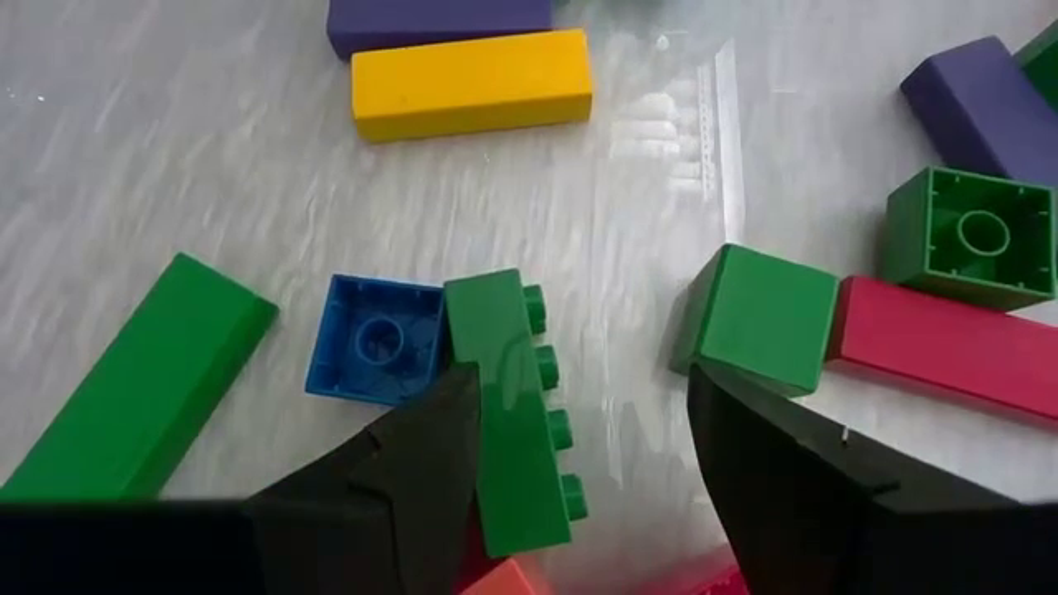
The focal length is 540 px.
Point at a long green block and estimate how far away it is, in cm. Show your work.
Pixel: (513, 414)
Edges: (494, 274), (539, 545)
Span in the image = sqrt((539 - 494)^2 + (545 - 274)^2) = 275 px
Actual span: about 6.3 cm
Depth = focal length * actual span / span in the image = 540 * 6.3 / 275 = 12.4 cm
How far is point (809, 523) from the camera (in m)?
0.068
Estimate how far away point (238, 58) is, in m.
0.192
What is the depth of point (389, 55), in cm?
17.0
